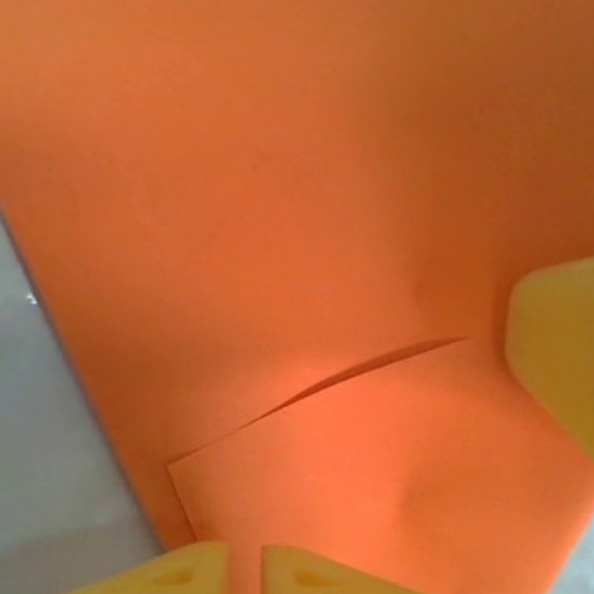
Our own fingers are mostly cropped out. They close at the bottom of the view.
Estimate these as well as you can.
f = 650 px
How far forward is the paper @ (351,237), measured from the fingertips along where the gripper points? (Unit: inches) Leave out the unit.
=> 1.5
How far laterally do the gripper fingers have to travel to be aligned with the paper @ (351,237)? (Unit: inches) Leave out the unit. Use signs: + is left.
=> -0.7
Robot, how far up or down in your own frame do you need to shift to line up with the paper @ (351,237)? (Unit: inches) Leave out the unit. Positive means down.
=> -1.5
